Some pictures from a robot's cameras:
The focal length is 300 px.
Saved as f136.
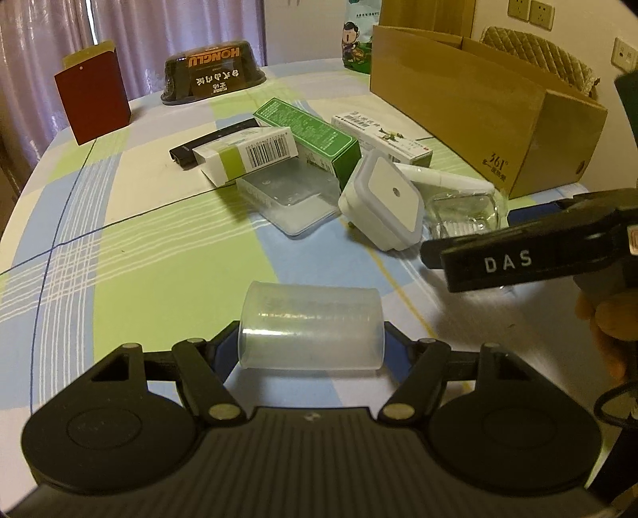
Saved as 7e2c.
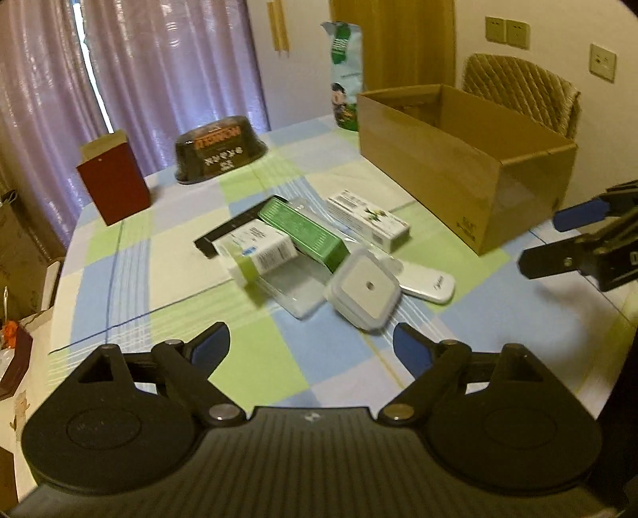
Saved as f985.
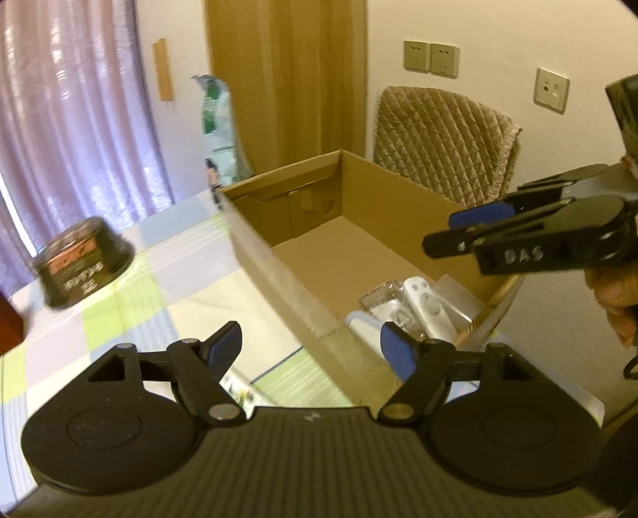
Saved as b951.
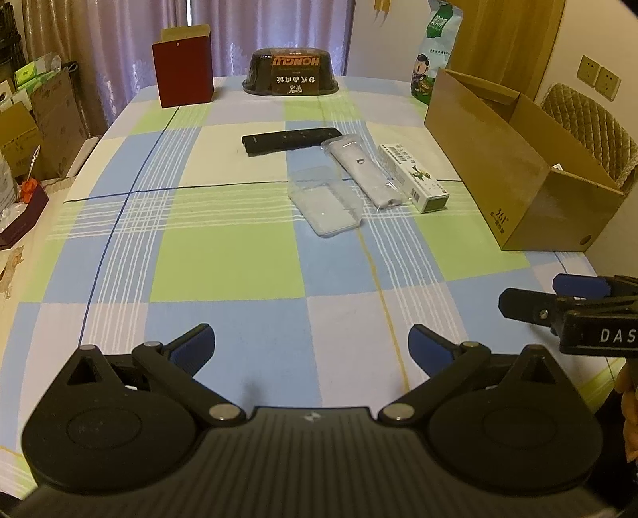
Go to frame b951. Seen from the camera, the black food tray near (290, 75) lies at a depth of 53.3 centimeters.
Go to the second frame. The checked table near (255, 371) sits 26.7 centimeters from the camera.
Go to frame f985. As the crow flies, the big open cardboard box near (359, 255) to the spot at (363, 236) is 4.8 centimeters.
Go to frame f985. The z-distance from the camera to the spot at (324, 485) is 4.0 centimeters.
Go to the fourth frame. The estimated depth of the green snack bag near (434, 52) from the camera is 51.1 centimeters.
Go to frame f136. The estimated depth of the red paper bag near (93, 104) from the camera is 34.7 centimeters.
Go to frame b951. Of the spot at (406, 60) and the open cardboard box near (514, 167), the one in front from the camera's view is the open cardboard box near (514, 167).
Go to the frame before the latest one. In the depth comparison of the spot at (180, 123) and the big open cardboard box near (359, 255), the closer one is the big open cardboard box near (359, 255).
